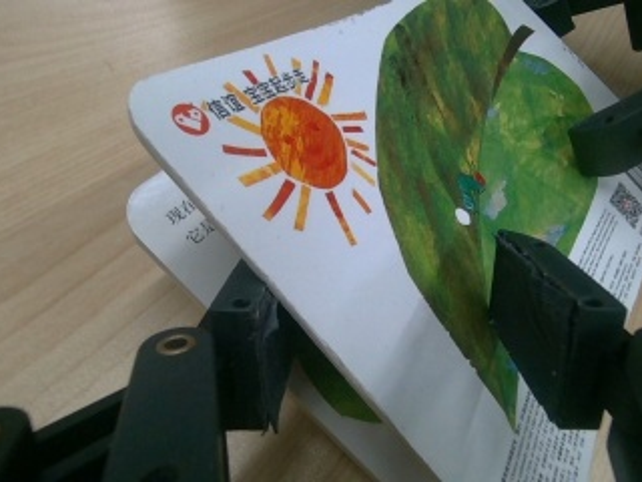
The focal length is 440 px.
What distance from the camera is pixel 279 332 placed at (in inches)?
3.18

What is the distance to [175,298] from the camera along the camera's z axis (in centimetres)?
13.6

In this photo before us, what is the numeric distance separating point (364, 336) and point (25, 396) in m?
0.10

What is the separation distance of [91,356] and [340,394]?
0.244 ft

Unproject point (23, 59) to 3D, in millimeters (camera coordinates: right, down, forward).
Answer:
(-117, -72, 178)

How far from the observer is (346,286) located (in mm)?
81

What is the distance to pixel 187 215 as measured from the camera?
108 millimetres

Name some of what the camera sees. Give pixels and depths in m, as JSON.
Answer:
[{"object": "raised cover", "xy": [356, 219], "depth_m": 0.087}, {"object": "inner page", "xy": [165, 227], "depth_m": 0.105}]

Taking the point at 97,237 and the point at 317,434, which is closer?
the point at 317,434

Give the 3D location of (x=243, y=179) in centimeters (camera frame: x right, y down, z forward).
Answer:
(-1.4, -1.1, 8.0)

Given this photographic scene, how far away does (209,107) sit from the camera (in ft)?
0.27

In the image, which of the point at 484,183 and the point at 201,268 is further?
the point at 484,183

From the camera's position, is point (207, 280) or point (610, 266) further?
point (610, 266)

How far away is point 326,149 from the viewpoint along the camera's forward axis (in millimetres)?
90

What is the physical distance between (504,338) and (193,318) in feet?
0.29

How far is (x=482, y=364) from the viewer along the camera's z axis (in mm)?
89

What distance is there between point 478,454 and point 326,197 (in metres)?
0.06

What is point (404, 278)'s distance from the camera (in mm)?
88
